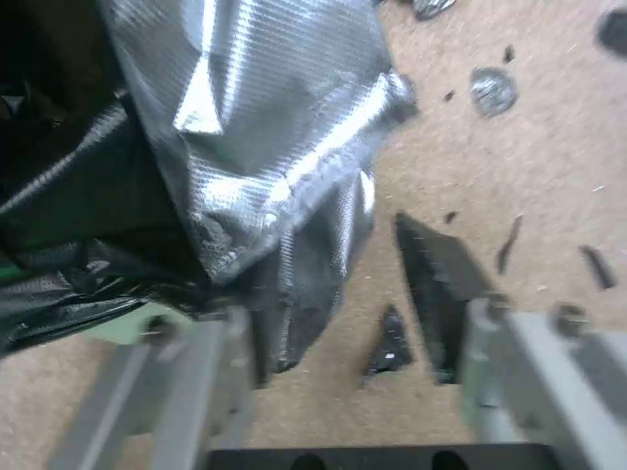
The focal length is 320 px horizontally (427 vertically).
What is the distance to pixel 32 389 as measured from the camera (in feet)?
1.209

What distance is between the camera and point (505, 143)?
364 millimetres

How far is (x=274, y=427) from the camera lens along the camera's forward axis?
0.315m

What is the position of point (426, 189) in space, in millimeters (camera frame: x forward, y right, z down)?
(362, 129, -38)

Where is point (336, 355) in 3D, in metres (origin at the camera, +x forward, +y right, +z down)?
(0.325, 0.023, 0.094)

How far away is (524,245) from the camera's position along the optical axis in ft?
1.072

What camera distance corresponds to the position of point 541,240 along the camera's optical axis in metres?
0.326

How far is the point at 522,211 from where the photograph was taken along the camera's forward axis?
338mm

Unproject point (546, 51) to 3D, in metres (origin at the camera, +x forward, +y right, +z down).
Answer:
(0.392, 0.294, -0.173)

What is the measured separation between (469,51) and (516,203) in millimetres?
172

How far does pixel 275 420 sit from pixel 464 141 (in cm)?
31.7

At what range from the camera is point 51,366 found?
375 mm

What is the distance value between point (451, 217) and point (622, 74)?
0.247 metres

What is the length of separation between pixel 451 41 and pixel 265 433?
43.2cm

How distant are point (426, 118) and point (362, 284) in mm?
180

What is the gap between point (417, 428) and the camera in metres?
0.294

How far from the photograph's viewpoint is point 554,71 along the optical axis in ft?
1.253

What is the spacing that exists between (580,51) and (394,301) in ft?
1.100
